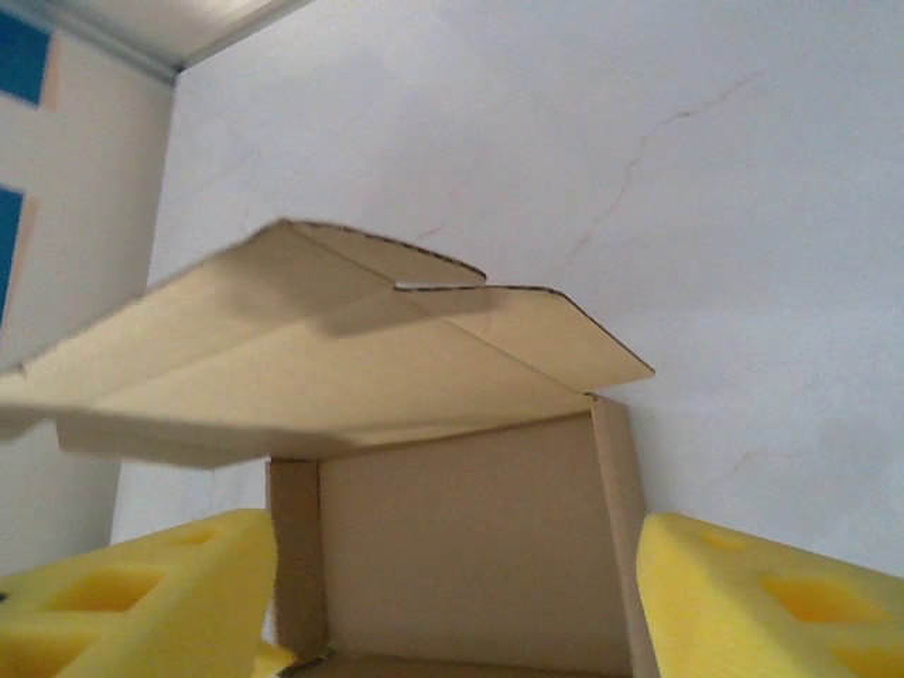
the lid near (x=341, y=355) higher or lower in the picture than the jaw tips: higher
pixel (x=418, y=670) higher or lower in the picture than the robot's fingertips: lower
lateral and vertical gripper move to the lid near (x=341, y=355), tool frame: 4.8 cm left, 3.9 cm down
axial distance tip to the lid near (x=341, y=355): 13.8 cm
